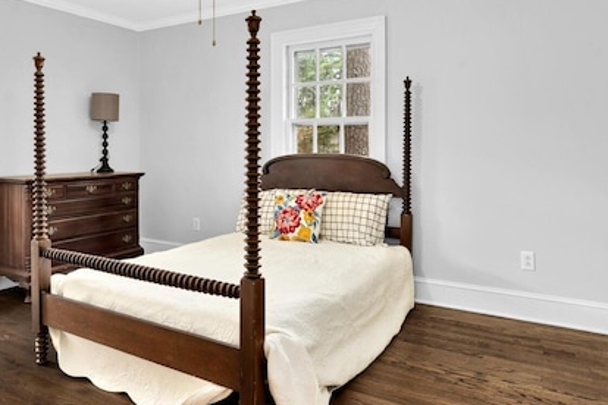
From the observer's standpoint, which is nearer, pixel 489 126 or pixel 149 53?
pixel 489 126

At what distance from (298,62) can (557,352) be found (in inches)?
114

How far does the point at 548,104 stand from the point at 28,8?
4.18 m

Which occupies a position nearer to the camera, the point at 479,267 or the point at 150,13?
the point at 479,267

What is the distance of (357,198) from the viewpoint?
151 inches

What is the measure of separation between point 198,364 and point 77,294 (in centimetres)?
91

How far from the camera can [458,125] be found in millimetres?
3752

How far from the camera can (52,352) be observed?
2.88 meters

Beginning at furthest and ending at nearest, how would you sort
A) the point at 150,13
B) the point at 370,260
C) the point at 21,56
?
1. the point at 150,13
2. the point at 21,56
3. the point at 370,260

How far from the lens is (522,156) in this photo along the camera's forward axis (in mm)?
3575

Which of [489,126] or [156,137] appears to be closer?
[489,126]

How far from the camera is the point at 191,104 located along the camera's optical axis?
192 inches

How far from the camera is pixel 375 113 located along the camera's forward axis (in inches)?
159

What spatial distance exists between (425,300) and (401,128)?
1.33 metres

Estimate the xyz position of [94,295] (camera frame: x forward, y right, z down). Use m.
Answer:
(2.51, -1.07, 0.48)

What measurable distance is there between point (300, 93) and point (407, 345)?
232 centimetres

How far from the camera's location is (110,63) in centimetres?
485

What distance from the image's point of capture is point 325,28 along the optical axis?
414 centimetres

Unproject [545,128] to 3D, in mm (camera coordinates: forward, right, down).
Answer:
(3489, 1606, -506)

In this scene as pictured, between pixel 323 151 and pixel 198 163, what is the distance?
134cm

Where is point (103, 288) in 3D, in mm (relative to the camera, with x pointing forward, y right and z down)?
(2482, -1016, 434)

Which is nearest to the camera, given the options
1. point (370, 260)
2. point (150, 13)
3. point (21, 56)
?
point (370, 260)

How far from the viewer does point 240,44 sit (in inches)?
179
